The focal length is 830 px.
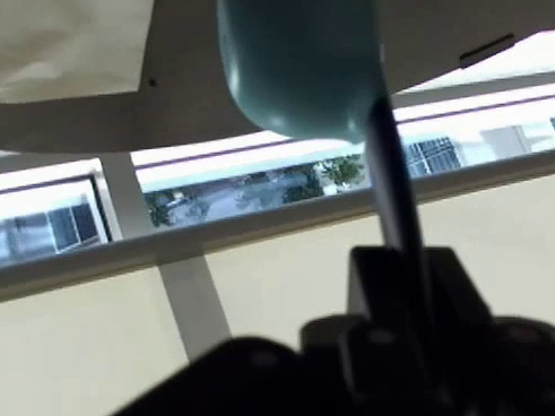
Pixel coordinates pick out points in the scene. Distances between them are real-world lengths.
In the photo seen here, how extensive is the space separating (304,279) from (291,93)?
0.915 metres

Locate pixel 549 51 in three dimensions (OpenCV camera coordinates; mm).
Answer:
(444, -256, 1373)

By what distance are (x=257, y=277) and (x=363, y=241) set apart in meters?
0.174

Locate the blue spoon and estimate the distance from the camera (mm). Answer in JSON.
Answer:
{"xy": [300, 20], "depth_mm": 167}

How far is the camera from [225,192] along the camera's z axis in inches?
47.53

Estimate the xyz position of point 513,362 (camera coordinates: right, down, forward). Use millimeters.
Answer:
(34, 23, 122)

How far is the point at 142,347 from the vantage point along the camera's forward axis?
954mm

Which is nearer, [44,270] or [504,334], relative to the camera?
[504,334]

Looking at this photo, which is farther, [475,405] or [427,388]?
[475,405]

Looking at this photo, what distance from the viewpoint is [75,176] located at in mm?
1089

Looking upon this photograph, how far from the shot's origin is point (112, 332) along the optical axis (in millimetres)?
949

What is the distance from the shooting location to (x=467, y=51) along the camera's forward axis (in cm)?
72.1

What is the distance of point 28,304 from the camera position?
927 mm

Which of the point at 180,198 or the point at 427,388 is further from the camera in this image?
the point at 180,198

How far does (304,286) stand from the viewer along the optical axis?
1.072 m

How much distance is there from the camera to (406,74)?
0.727 meters

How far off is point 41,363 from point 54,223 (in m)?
0.243
